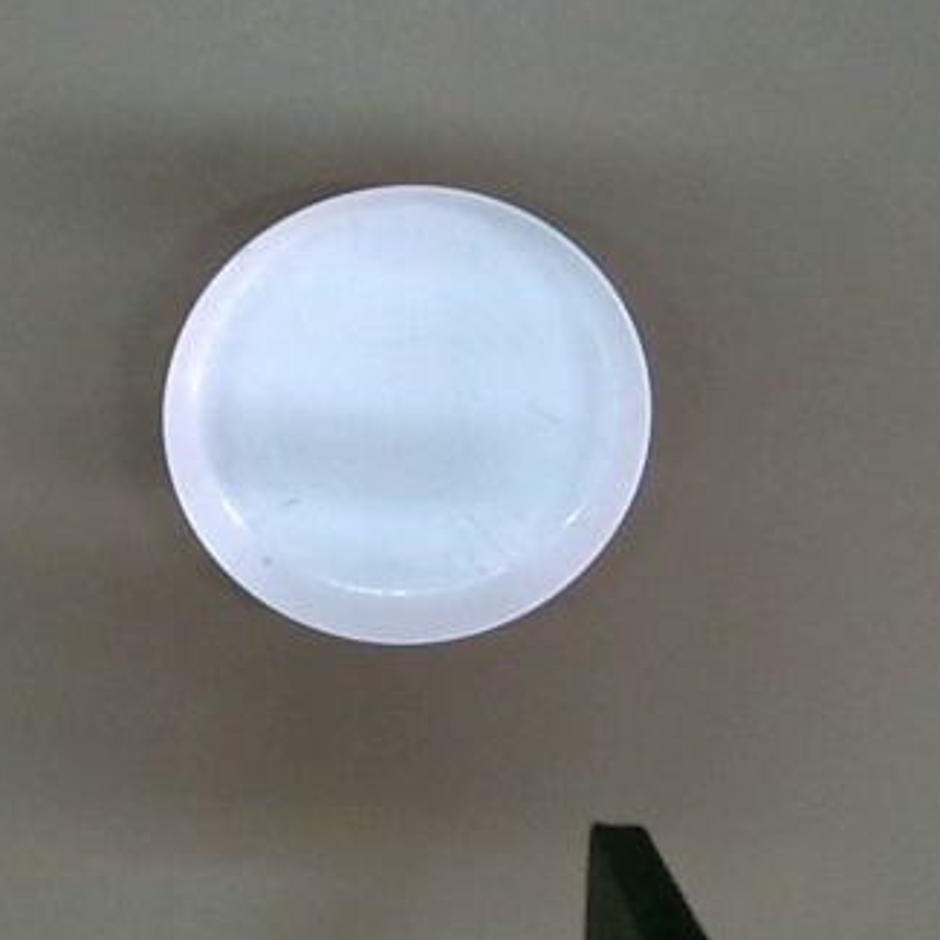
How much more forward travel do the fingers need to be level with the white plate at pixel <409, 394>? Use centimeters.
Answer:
27.3 cm
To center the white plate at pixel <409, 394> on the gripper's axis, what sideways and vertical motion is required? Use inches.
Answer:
right: 1.5 in, up: 1.8 in
